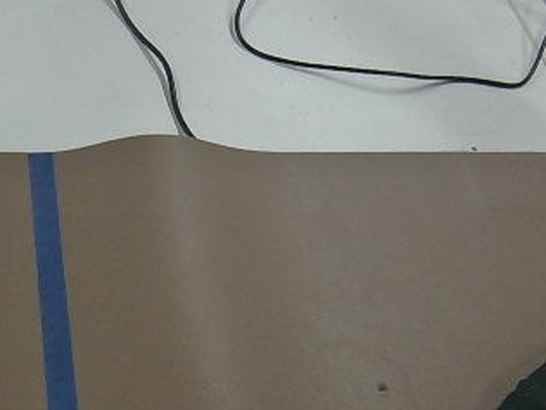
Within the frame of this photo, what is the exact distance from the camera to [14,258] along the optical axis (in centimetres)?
29.3

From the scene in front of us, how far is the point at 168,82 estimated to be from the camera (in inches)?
20.56

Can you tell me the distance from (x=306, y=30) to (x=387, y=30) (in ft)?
0.22

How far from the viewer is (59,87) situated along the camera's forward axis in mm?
493

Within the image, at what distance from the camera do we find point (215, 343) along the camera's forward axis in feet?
0.97

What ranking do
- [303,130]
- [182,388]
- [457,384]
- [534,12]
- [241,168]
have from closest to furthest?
[182,388] < [457,384] < [241,168] < [303,130] < [534,12]

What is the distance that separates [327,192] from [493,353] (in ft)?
0.31

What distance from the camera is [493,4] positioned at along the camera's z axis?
2.232 feet

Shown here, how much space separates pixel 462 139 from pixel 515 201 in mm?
190

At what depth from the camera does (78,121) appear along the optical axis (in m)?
0.48

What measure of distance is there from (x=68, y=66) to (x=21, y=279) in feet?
0.82

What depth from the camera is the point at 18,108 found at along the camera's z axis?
0.47 metres

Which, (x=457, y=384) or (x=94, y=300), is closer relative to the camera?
(x=94, y=300)

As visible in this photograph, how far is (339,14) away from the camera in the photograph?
61.9 cm

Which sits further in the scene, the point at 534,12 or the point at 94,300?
the point at 534,12

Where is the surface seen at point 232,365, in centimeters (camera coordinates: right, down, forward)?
(-1.5, 5.9, 29.4)

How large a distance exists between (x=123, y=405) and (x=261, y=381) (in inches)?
2.06

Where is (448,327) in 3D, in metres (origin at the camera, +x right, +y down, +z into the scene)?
(0.071, 0.050, 0.334)

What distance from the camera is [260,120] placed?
529 mm

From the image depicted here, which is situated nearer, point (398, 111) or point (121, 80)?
point (121, 80)

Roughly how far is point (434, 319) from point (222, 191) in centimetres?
10.2

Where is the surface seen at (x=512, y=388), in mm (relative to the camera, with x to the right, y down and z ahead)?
(94, 72, 325)

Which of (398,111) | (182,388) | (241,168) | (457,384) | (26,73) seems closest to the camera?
(182,388)
